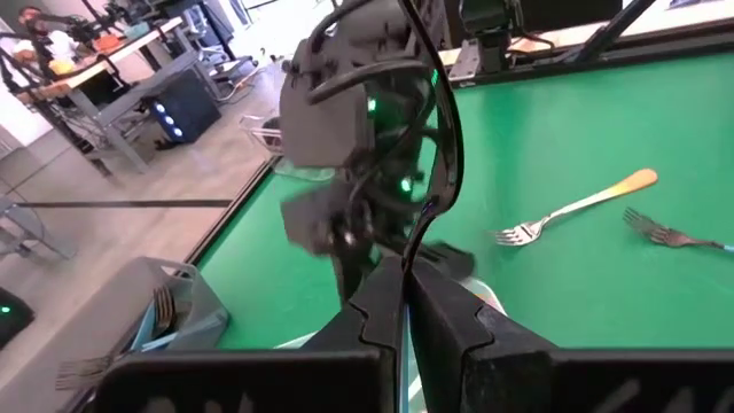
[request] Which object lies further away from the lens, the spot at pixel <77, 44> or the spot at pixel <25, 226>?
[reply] the spot at pixel <77, 44>
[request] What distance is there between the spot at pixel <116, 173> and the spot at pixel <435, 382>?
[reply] about 394.4 cm
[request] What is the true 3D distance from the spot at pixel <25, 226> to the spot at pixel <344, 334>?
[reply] about 333.6 cm
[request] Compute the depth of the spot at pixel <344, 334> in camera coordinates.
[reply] about 6.3 cm
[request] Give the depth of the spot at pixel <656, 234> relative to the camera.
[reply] about 35.7 cm
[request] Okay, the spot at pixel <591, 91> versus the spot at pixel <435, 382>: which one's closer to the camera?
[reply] the spot at pixel <435, 382>
